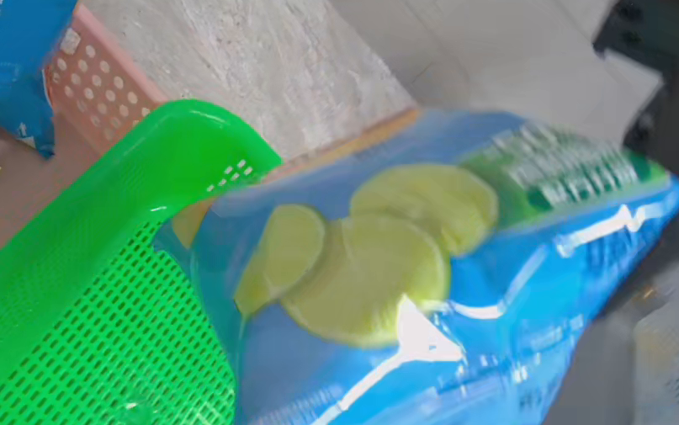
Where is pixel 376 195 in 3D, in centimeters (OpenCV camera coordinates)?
(0.8, -0.4, 16.0)

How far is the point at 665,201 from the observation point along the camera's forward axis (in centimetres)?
16.8

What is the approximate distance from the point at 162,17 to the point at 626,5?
0.43 metres

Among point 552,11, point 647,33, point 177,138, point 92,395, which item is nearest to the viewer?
point 647,33

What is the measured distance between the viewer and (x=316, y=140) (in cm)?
63.2

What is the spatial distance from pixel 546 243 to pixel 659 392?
2.550 feet

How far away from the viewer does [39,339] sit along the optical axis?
1.111 feet

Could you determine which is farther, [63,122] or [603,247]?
[63,122]

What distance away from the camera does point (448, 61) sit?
825 mm

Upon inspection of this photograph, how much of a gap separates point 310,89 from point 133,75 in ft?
0.96

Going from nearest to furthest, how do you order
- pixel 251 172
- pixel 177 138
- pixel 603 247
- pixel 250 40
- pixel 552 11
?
pixel 603 247 → pixel 177 138 → pixel 251 172 → pixel 250 40 → pixel 552 11

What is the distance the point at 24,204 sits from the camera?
373 mm

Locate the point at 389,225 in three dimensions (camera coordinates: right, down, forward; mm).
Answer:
(11, 4, 152)

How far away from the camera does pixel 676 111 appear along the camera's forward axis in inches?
8.47

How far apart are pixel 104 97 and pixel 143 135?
0.08m

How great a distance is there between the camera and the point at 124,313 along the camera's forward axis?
390mm

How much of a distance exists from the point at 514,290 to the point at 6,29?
29.4 cm

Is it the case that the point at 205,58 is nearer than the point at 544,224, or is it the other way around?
the point at 544,224

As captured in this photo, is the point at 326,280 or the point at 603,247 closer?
the point at 326,280

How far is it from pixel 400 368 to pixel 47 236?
0.754ft

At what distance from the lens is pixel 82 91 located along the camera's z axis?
16.04 inches

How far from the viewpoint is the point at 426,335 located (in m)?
0.14

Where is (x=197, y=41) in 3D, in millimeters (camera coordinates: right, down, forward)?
(-147, -162, 568)
